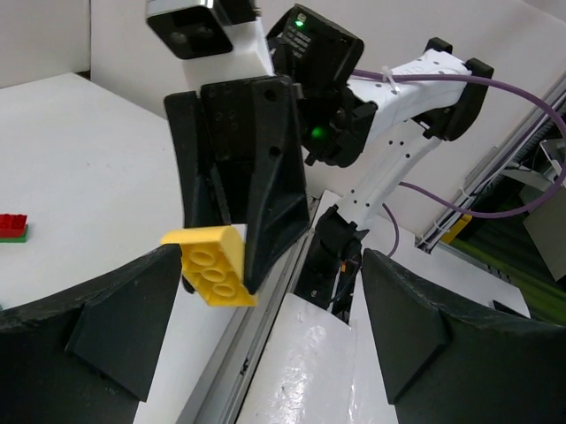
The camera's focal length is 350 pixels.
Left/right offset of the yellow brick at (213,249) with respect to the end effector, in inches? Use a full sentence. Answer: The left-right offset of the yellow brick at (213,249) with respect to the end effector is 1.1 in to the left.
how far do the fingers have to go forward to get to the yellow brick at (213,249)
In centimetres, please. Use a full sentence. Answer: Looking down the gripper's axis, the fingertips are behind the yellow brick at (213,249) by 1.0 cm.
